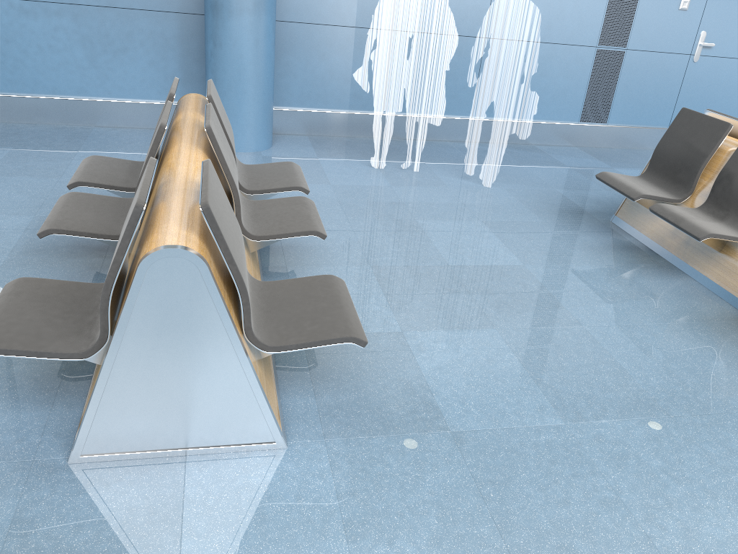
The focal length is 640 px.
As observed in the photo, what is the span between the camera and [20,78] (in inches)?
221

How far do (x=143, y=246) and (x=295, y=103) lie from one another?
14.8ft

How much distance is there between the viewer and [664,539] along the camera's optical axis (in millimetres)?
2090

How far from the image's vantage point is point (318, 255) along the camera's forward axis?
3.82m

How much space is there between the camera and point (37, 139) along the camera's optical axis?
211 inches

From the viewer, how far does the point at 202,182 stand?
2.13m

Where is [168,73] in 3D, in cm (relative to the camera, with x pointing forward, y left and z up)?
(585, 184, 186)

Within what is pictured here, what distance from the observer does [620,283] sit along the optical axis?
3.88 metres

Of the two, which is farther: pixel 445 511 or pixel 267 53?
pixel 267 53

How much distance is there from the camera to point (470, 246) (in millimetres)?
4173

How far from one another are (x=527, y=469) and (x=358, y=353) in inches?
36.4

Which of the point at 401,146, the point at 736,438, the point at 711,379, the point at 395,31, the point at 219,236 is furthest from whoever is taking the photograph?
the point at 401,146

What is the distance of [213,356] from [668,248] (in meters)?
3.39

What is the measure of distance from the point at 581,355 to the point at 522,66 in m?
2.71

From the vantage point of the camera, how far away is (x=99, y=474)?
6.92 feet

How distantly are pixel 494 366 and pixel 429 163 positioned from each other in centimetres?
328

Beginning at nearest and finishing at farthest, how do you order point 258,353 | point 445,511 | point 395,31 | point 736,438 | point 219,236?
point 219,236 → point 445,511 → point 258,353 → point 736,438 → point 395,31

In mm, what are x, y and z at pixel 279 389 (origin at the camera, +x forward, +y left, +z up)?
(2609, 363, -460)

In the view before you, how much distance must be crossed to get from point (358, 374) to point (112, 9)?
4456mm

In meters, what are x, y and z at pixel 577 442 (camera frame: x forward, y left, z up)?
(2.49, -0.81, -0.64)

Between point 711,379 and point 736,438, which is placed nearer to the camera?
point 736,438

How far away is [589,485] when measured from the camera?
2.28 metres
